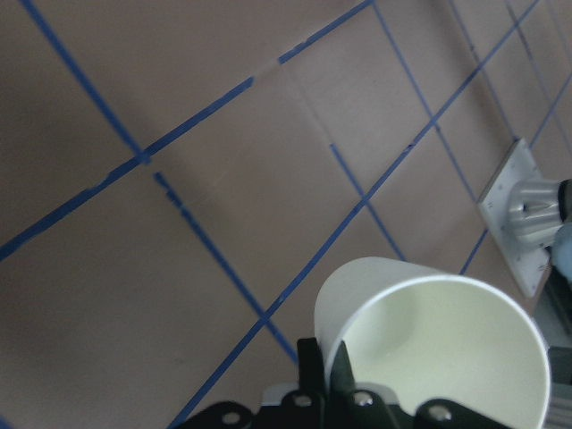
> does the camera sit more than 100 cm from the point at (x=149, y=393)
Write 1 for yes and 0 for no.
0
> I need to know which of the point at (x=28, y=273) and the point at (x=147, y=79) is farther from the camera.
The point at (x=147, y=79)
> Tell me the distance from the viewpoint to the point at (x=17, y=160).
38.0 cm
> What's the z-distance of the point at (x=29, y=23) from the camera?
39.9 cm
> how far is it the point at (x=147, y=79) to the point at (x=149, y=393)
33.6 cm
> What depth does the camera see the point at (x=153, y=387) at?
42.4 cm
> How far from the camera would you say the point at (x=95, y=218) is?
41.2 cm
